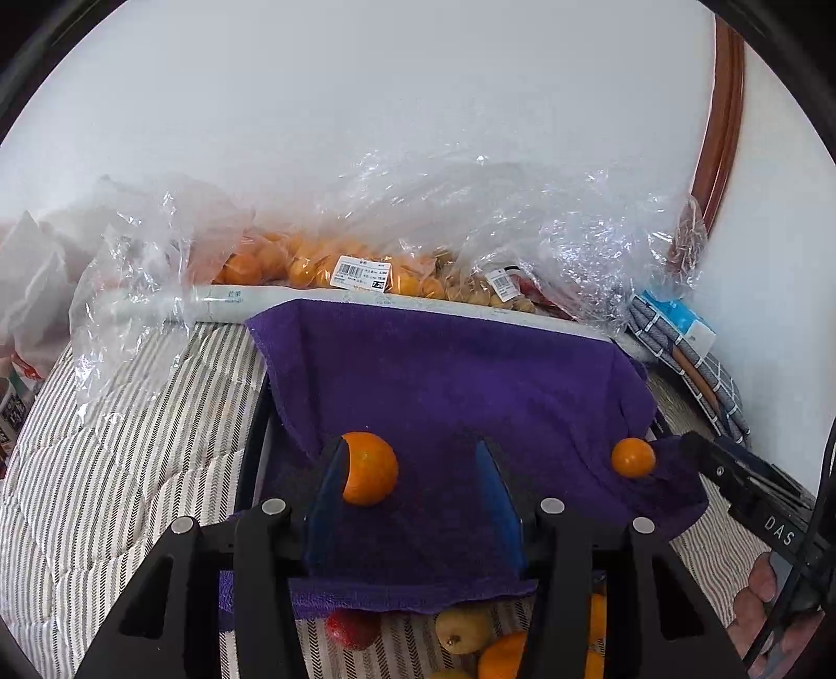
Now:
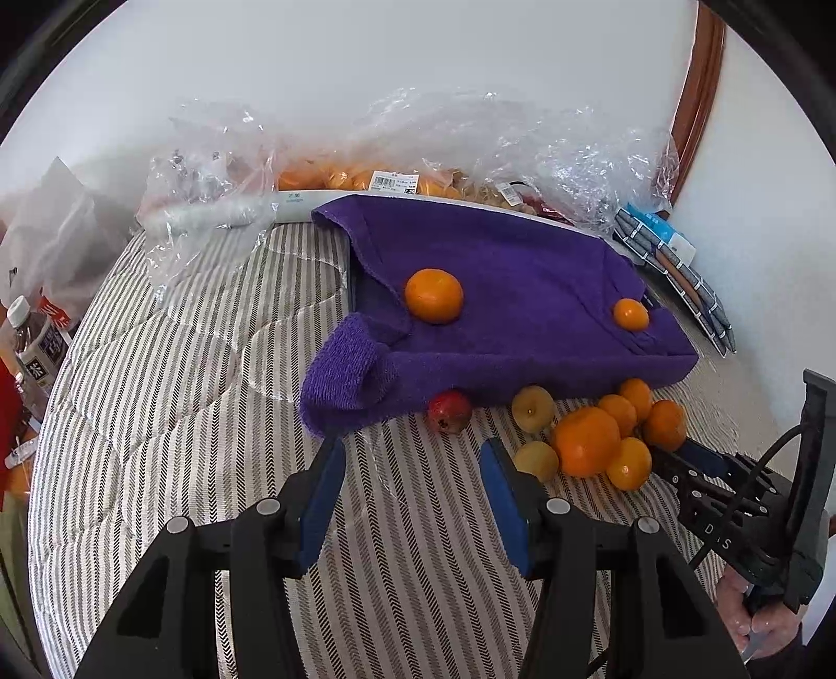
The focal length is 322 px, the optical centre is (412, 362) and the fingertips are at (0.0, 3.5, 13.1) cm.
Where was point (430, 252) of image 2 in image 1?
[384, 384]
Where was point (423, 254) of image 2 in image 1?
[374, 388]
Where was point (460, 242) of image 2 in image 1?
[426, 365]
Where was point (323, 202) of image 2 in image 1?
[260, 309]
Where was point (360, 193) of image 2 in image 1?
[308, 295]
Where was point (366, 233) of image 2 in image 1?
[298, 364]
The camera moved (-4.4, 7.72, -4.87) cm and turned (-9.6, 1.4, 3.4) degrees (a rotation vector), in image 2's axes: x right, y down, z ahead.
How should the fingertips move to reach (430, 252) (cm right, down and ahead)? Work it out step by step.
Match in image 1: (384, 384)
Lens distortion: small
With the camera's turn undone = (384, 384) rotated by (9.6, -1.4, -3.4) degrees = (376, 332)
Shift in y = 332 - 252 = 80 px
Pixels from centre = 332 - 362 = -30 px
Depth = (focal length * move down - pixels from centre * move ahead) / shift = (322 * 7.72 - (-30) * (-4.87)) / 80 = (2485.84 - 146.1) / 80 = 2339.74 / 80 = 29.2 cm
Right of the camera ~ 1.7 cm
Down from the camera ~ -10.4 cm
Offset = (right, down, depth) - fingertips = (1.7, -10.4, 29.2) - (0.0, 3.5, 13.1) = (1.7, -13.9, 16.1) cm
Between the fingers? no
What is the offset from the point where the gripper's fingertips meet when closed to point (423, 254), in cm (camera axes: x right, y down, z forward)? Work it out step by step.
Match in image 1: (374, 388)
Lens distortion: small
With the camera's turn undone = (374, 388) rotated by (9.6, -1.4, -3.4) degrees = (366, 336)
Shift in y = 336 - 254 = 82 px
Pixels from centre = 336 - 362 = -26 px
Depth = (focal length * move down - pixels from centre * move ahead) / shift = (322 * 7.72 - (-26) * (-4.87)) / 82 = (2485.84 - 126.62) / 82 = 2359.22 / 82 = 28.8 cm
Right of the camera ~ 1.0 cm
Down from the camera ~ -10.0 cm
Offset = (right, down, depth) - fingertips = (1.0, -10.0, 28.8) - (0.0, 3.5, 13.1) = (1.0, -13.5, 15.7) cm
Between the fingers? no
